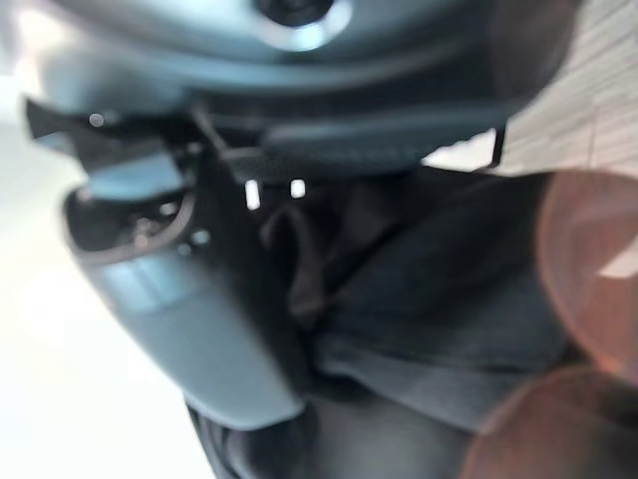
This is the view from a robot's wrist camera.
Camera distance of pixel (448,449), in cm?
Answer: It's roughly 9.8 centimetres from the lens.
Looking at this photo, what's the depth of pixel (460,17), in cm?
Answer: I'd say 6.2 centimetres.
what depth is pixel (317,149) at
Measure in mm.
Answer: Its depth is about 70 millimetres.
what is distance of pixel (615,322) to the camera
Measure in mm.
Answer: Somewhere near 92 millimetres.
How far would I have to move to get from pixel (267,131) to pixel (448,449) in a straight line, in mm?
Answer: Roughly 111 millimetres in a straight line.
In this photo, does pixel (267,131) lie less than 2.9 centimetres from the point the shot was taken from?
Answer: No
